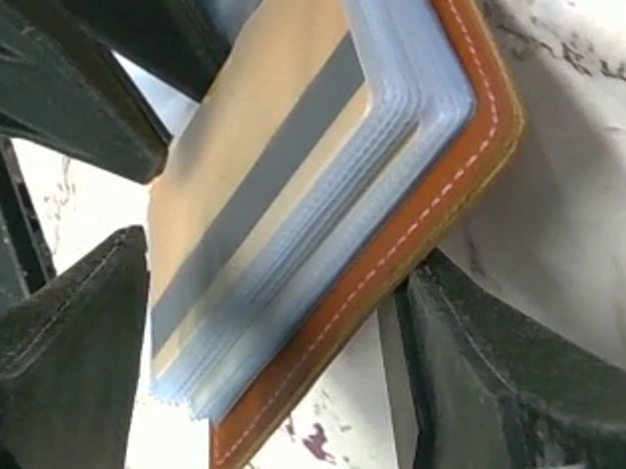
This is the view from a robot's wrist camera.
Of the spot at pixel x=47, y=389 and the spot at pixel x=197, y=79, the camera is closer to the spot at pixel x=47, y=389.
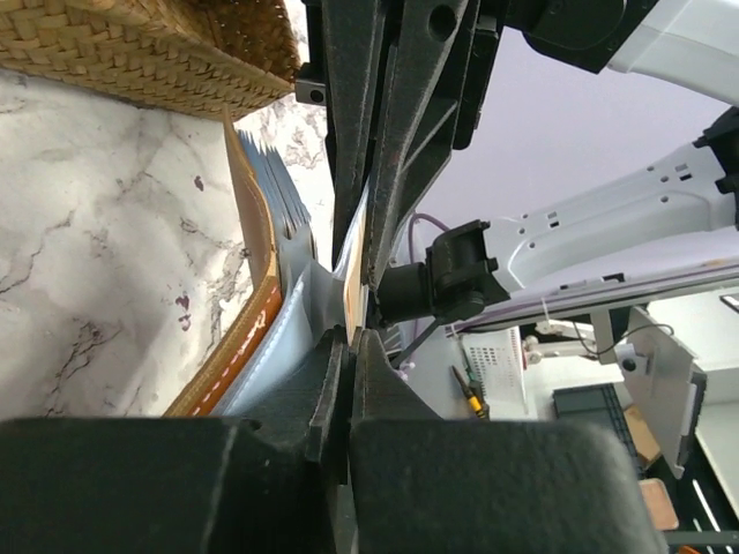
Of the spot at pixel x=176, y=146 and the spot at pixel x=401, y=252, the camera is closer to the spot at pixel x=176, y=146.
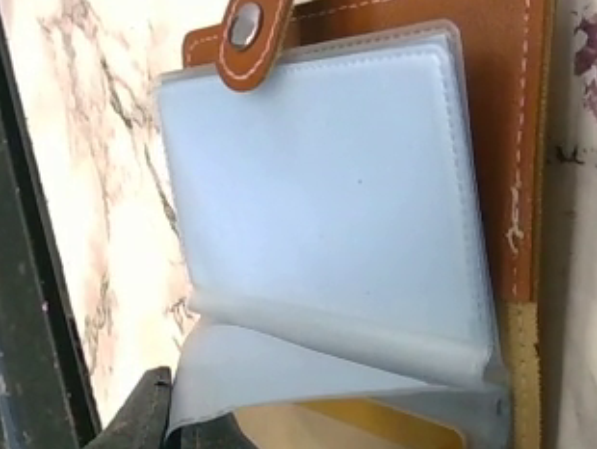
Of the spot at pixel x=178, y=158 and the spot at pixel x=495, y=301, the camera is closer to the spot at pixel x=495, y=301.
